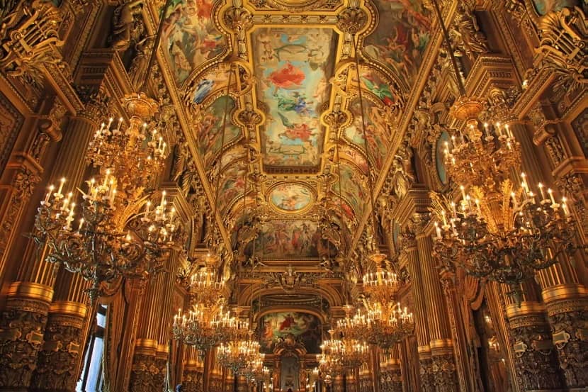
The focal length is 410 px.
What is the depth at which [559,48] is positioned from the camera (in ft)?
16.0

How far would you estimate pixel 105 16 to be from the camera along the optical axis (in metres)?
7.77

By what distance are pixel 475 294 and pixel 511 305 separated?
267cm

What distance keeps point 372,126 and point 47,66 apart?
10.3 metres

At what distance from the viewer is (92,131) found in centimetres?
681

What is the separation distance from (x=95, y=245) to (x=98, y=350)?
498 cm

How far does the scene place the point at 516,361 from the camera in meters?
5.83

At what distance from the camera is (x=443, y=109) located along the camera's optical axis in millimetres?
9789

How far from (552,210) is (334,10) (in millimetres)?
8336

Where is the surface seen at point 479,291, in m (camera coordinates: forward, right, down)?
(8.48, 3.86, 1.99)

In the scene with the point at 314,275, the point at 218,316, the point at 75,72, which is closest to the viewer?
the point at 75,72

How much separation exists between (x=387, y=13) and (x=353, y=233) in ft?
39.2

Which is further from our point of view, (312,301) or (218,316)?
(312,301)

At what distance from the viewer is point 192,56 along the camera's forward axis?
1122 centimetres

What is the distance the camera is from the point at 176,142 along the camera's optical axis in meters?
11.7

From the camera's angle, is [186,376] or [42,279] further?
[186,376]

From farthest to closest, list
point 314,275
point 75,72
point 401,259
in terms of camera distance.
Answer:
point 314,275 → point 401,259 → point 75,72

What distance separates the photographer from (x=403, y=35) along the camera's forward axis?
10.7 meters

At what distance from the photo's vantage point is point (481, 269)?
4.43 m

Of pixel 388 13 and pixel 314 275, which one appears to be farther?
pixel 314 275

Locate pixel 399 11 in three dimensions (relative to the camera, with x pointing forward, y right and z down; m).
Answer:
(10.34, 2.68, -4.68)

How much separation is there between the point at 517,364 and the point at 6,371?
21.9ft

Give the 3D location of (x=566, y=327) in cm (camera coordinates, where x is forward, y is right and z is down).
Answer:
(509, 341, 165)
